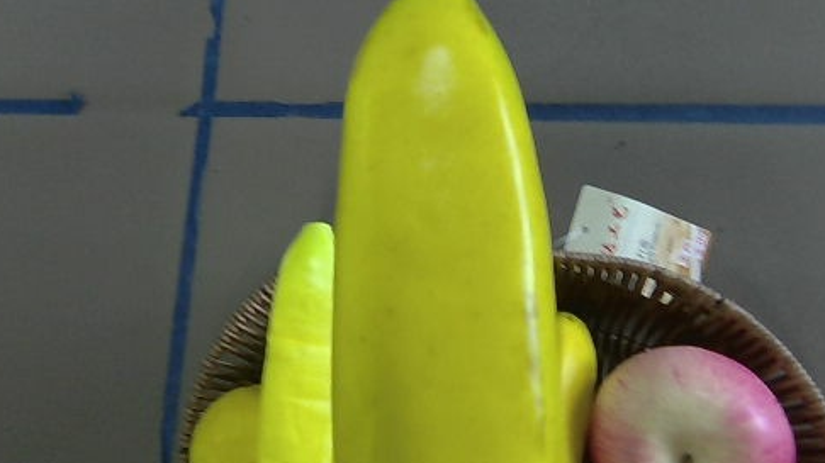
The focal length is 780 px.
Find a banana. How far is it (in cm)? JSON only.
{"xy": [448, 450], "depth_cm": 11.8}
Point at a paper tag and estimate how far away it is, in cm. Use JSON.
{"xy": [611, 224], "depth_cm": 38.3}
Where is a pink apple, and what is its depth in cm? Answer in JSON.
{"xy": [691, 436], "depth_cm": 31.0}
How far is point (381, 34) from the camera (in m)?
0.144
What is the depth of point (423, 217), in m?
0.125
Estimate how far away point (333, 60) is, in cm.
46.5
